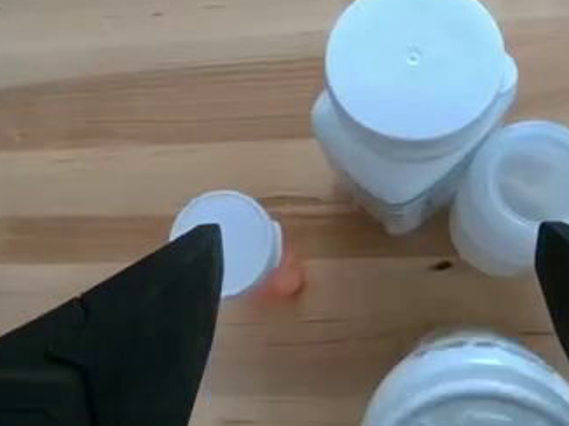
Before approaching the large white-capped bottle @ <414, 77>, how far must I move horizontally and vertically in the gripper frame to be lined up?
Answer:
right by 1cm and up by 3cm
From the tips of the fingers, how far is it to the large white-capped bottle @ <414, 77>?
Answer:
4cm
